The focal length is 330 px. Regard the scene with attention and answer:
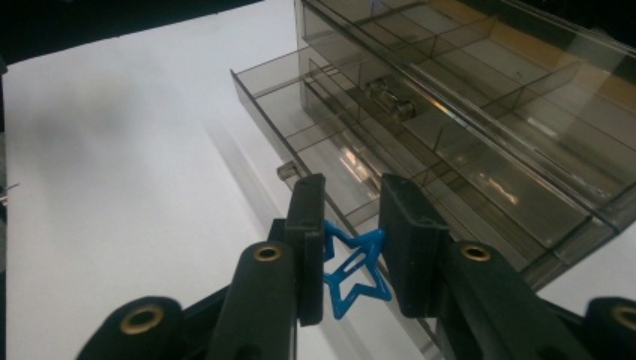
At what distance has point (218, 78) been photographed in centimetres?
35.8

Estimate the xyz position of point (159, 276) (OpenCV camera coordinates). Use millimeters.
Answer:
(-103, 64, 212)

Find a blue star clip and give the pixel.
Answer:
[353,272]

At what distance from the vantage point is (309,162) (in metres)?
0.276

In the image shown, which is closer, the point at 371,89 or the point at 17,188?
the point at 371,89

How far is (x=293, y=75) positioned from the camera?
0.911 ft

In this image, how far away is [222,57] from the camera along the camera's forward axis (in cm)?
38.7

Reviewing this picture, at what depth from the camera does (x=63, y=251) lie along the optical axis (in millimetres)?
224

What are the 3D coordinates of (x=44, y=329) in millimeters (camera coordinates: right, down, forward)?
(-162, 88, 192)

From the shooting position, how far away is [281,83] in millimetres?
276

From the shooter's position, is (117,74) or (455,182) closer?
(455,182)

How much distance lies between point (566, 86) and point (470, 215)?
0.116 metres

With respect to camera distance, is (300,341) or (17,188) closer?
(300,341)

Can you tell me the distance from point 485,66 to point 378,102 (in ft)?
0.328

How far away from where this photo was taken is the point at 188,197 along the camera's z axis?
0.254 meters

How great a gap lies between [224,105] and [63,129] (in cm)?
15.0

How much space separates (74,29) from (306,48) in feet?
1.169

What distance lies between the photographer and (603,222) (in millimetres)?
115
